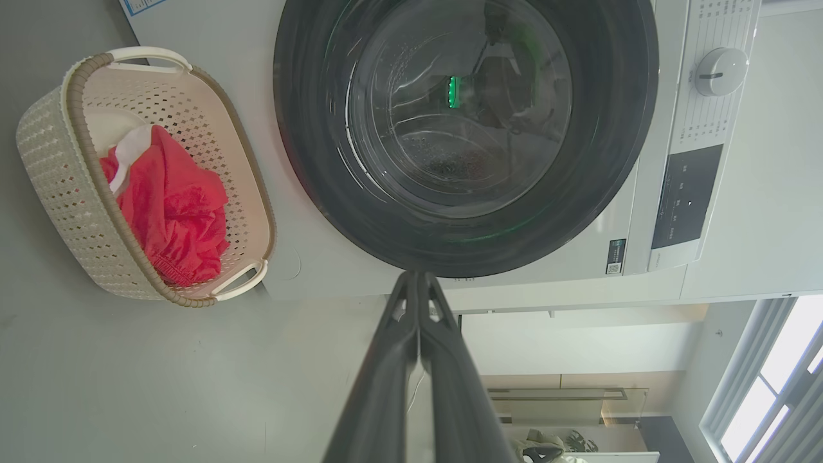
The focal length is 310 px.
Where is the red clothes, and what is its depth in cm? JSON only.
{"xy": [174, 206], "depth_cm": 36.6}
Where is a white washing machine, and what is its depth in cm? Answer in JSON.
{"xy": [649, 226], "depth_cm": 42.1}
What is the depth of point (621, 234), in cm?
43.6
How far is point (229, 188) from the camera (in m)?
0.444
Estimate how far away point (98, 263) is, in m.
0.289
